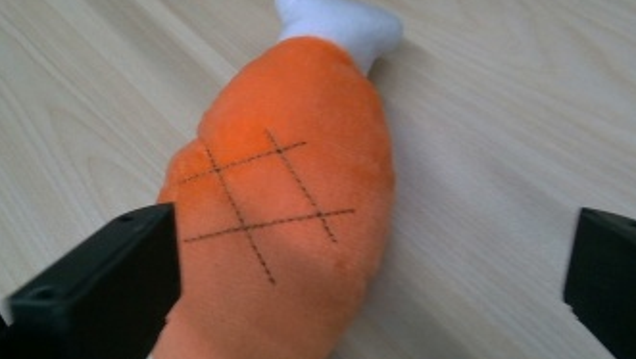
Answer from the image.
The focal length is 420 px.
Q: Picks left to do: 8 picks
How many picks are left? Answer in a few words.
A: 8 picks
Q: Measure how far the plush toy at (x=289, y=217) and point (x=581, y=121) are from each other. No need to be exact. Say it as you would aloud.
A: one hundred twenty-eight millimetres
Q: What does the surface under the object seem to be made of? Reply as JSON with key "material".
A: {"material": "wood"}
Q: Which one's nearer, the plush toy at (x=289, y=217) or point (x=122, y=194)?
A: the plush toy at (x=289, y=217)
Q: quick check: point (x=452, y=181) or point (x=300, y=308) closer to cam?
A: point (x=300, y=308)
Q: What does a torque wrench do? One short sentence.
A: It tightens bolts or nuts to a set torque.
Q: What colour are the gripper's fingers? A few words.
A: Black.
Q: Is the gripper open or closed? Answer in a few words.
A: It is open.
